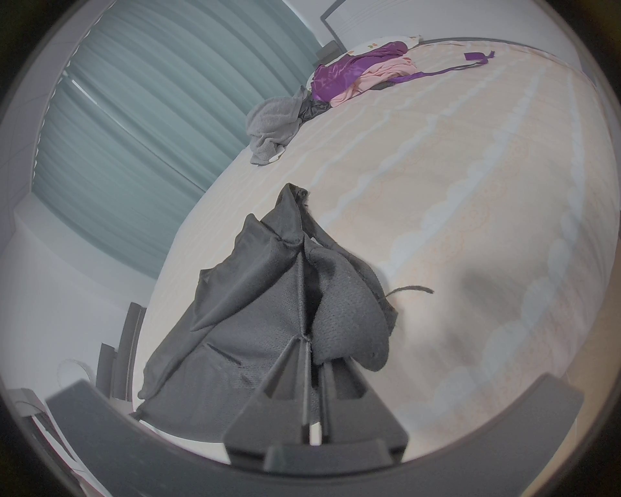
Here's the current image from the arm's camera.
Measured from the camera, the spot at pixel <286, 146> is 14.6 inches away.
The segment joining the spot at pixel <415, 298> and the spot at pixel <414, 186> has a length of 3.3 inches.
The spot at pixel <447, 150> appears at a camera distance of 4.1 inches.
Of the spot at pixel <223, 103> and the spot at pixel <165, 307>, the camera is farther from the spot at pixel <223, 103>.
Relative to the camera, the spot at pixel <313, 208> sits at a depth of 6.8 inches.
From the lens, the spot at pixel <414, 186> is about 4.4 inches away.
